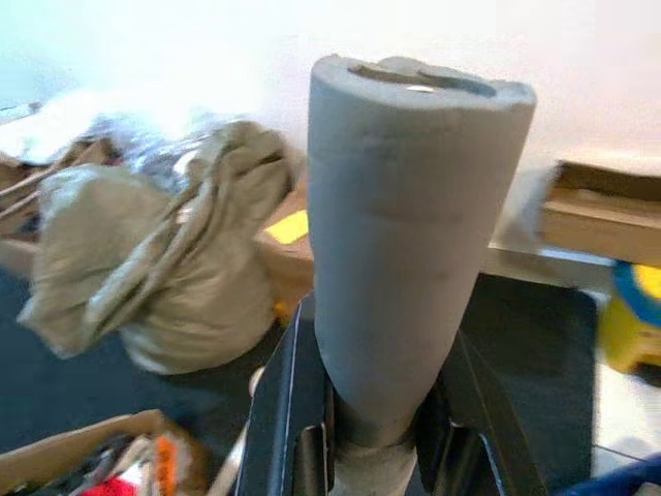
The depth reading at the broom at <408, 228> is six centimetres.
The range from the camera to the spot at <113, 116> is one hundred one centimetres.
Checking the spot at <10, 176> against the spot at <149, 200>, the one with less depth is the spot at <149, 200>.
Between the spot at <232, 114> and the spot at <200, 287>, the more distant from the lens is the spot at <232, 114>.
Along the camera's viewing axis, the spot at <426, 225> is six centimetres out.
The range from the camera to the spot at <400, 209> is six centimetres.
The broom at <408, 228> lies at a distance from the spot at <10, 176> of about one hundred twenty-four centimetres.
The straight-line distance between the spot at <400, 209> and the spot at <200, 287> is eighty-two centimetres.
